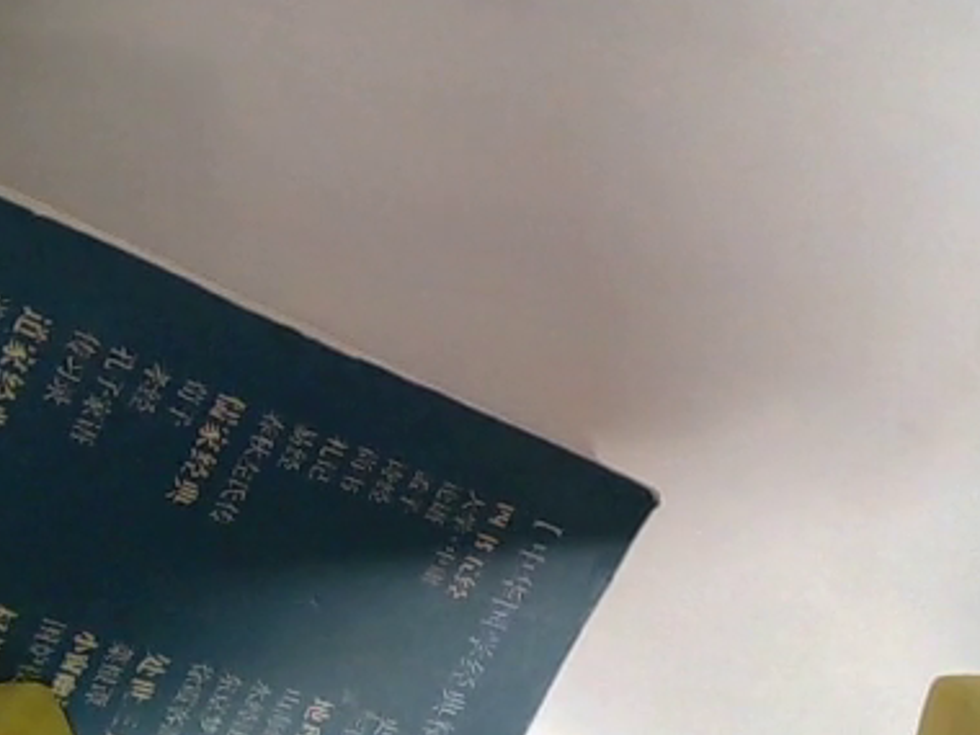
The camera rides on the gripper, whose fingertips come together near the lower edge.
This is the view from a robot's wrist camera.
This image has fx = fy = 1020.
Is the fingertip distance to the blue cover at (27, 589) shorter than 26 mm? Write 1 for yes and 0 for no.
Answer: 0
